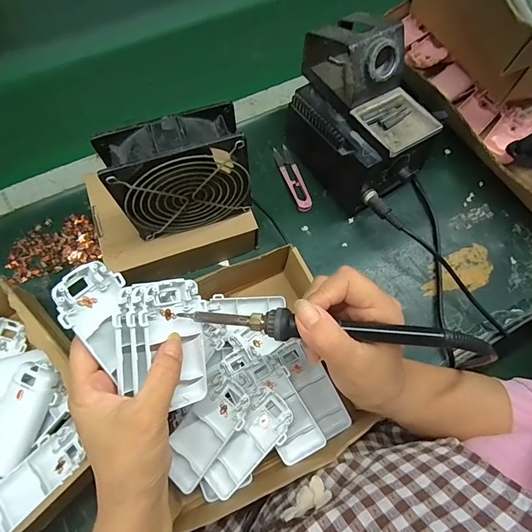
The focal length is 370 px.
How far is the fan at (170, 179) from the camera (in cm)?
34.7
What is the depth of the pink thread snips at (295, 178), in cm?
48.4
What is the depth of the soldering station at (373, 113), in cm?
42.7
